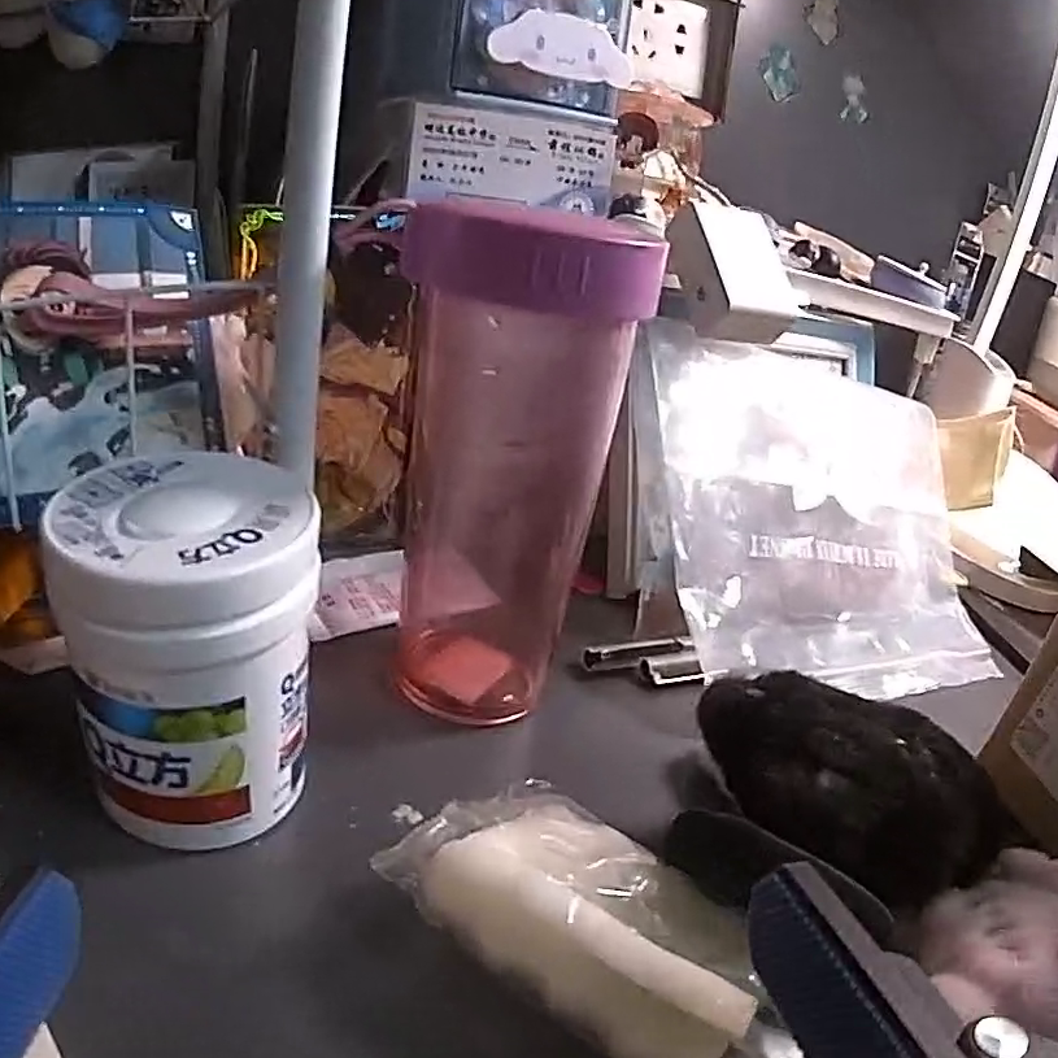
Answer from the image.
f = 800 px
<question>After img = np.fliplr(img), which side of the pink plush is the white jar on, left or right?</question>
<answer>right</answer>
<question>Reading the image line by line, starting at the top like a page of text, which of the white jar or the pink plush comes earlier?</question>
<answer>the white jar</answer>
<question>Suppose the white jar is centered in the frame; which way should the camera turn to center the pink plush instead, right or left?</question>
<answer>right</answer>
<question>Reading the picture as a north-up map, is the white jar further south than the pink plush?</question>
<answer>no</answer>
